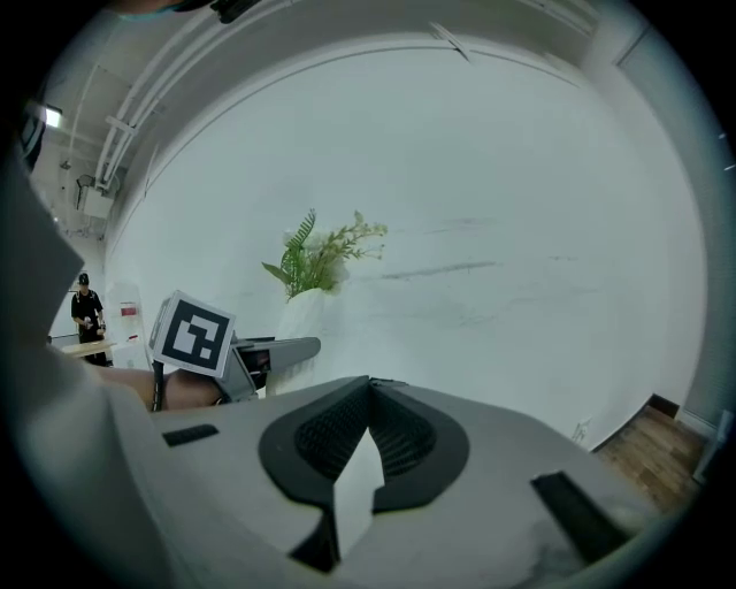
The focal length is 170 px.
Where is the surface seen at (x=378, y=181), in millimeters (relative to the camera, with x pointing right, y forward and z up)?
(31, 452, 314)

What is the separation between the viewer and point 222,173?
58.4 centimetres

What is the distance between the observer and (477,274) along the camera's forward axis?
0.404 metres

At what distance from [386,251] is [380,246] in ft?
0.073

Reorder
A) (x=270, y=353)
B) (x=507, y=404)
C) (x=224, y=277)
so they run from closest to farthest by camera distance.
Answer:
(x=270, y=353) → (x=507, y=404) → (x=224, y=277)

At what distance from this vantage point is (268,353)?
0.574 feet

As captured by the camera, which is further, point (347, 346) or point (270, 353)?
point (347, 346)

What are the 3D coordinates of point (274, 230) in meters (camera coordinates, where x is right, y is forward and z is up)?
(-0.303, 0.506, 0.193)

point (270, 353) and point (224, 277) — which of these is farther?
point (224, 277)

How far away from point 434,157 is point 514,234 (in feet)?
1.056

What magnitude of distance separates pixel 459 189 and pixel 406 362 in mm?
496

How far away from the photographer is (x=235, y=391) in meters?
0.132

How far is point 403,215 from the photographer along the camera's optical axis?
1.439 ft

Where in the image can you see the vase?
[301,312]

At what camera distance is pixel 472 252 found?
16.02 inches

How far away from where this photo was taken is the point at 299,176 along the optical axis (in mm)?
497

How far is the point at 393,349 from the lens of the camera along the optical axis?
434 mm

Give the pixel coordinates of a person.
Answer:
[86, 303]

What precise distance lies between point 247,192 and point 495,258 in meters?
0.860
